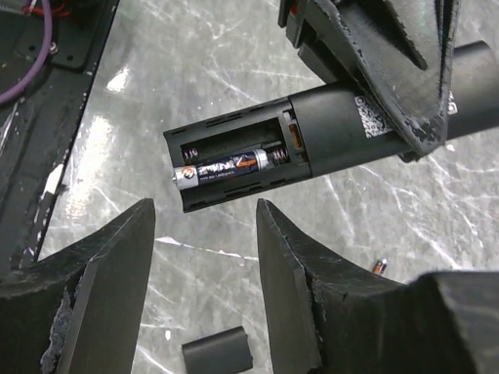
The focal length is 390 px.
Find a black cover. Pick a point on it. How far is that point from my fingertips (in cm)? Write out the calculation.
Where the fingertips would meet: at (203, 210), depth ≈ 14.9 cm
Black cover: at (220, 355), depth ≈ 35.5 cm
Ahead = object depth - fingertip depth = 35.5 - 14.9 = 20.6 cm
Right of the fingertips ≈ 0.8 cm
Down from the fingertips ≈ 16.1 cm
Distance = √(ahead² + right² + down²) = √(20.6² + 0.8² + 16.1²) = 26.2 cm
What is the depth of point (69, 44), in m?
0.410
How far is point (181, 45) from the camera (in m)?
0.444
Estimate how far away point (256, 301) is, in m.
0.382
